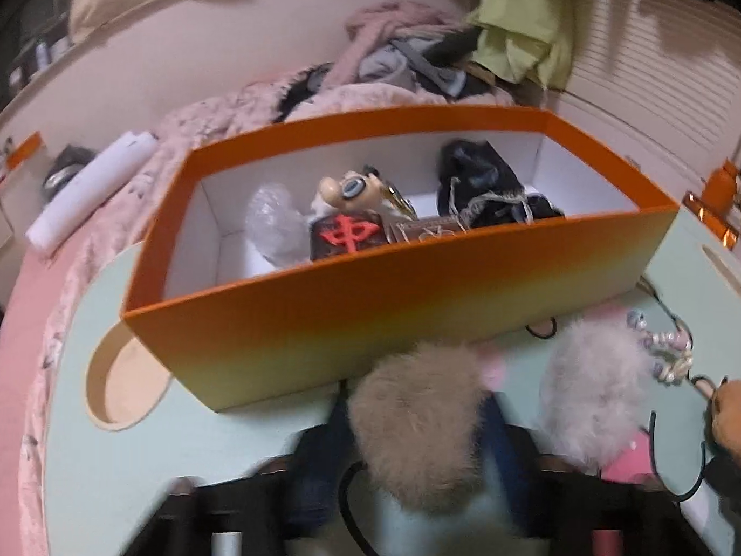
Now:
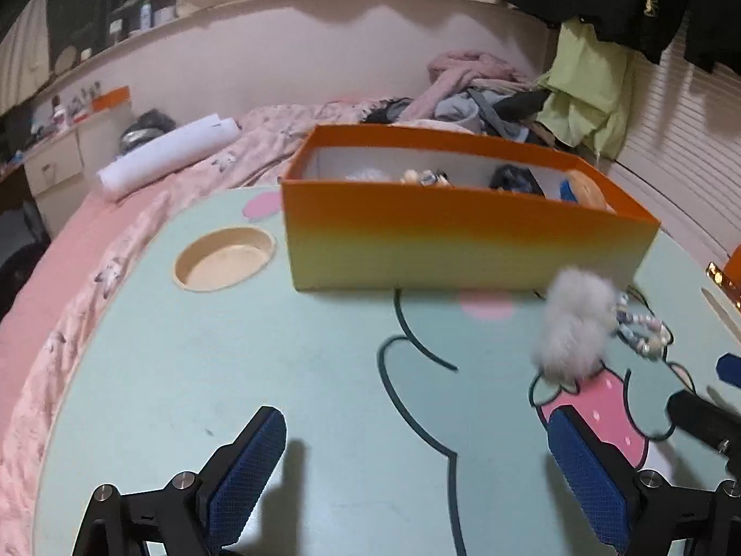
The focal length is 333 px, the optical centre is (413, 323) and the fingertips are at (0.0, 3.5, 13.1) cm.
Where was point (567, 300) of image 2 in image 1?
[585, 381]
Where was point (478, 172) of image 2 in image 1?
[419, 153]
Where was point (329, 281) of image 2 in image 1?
[248, 396]
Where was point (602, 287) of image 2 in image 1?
[631, 348]
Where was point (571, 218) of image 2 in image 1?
[571, 236]
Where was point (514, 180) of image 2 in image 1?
[472, 164]
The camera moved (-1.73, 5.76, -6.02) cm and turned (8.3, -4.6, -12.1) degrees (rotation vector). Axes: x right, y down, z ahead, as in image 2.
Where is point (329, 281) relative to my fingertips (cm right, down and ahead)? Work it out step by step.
Match in image 1: (248, 396)
Lens distortion: noticeable, but triangulation still works here
Corrected for the turn = (248, 396) rotated by (-8.3, 4.6, 12.1) degrees = (258, 410)
Disparity in y = 410 − 281 = 129 px
Pixels from centre = 410 − 323 = 87 px
Depth = (focal length × move down − pixels from centre × move ahead) ÷ disparity = (333 × 5.76 − 87 × (-6.02)) ÷ 129 = (1918.08 − (-523.74)) ÷ 129 = 2441.82 ÷ 129 = 18.9 cm
Right of the camera = (x − centre x) × depth ÷ focal length = (329 − 413) × 18.9 ÷ 333 = -4.8 cm
Down from the camera = (y − centre y) × depth ÷ focal length = (281 − 323) × 18.9 ÷ 333 = -2.4 cm
From the fingertips = (right, down, depth) − fingertips = (-4.8, -2.4, 18.9) − (0.0, 3.5, 13.1) = (-4.8, -5.9, 5.8) cm
Between the fingers? no
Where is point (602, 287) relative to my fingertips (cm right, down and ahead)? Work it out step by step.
Match in image 1: (631, 348)
Lens distortion: too large to triangulate
Estimated depth ≈ 14.7 cm
Right of the camera ≈ 9.5 cm
Down from the camera ≈ -1.8 cm
From the fingertips = (right, down, depth) − fingertips = (9.5, -1.8, 14.7) − (0.0, 3.5, 13.1) = (9.5, -5.3, 1.6) cm
Between the fingers? no
